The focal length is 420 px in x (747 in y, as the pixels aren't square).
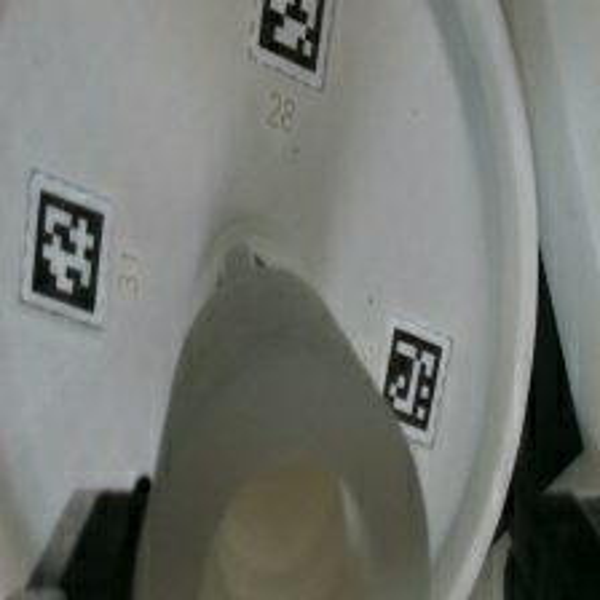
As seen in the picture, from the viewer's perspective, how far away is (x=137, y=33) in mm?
143

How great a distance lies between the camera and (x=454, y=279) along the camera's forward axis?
170mm

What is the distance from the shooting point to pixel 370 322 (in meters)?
0.17

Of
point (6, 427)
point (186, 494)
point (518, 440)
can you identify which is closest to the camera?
point (186, 494)

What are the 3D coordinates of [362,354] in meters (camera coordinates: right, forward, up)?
(0.023, 0.168, -0.013)

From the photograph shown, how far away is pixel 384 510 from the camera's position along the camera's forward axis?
0.07 metres

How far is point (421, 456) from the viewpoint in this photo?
0.18m

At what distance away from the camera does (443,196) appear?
6.52 inches

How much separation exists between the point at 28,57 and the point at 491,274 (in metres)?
0.17

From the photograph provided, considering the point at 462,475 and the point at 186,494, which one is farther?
the point at 462,475

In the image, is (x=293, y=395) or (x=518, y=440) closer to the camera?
(x=293, y=395)

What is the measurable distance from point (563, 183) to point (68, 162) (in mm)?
171

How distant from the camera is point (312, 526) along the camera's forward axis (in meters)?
0.08

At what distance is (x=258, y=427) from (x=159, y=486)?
0.01 meters

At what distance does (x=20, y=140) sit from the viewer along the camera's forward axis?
0.14 m

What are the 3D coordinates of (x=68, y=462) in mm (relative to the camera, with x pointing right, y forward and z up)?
(-85, 153, -34)

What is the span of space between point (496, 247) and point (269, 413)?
0.14 metres

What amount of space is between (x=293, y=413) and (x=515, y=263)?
13.1 centimetres

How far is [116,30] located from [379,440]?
0.12 m

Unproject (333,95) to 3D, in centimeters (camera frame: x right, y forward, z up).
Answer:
(1.1, 15.5, 4.1)

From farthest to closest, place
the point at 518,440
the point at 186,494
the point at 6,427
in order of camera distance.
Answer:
1. the point at 518,440
2. the point at 6,427
3. the point at 186,494

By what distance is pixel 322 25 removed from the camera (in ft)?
0.50
